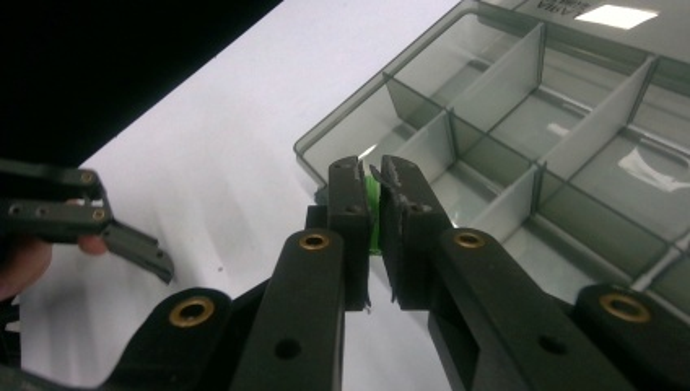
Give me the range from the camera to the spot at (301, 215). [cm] 21.8 cm
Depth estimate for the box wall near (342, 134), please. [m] 0.200 m
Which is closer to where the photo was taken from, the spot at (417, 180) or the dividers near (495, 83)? the spot at (417, 180)
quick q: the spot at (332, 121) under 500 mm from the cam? yes
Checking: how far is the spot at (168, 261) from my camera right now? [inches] 6.9 in
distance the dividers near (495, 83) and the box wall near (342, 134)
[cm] 8.2 cm
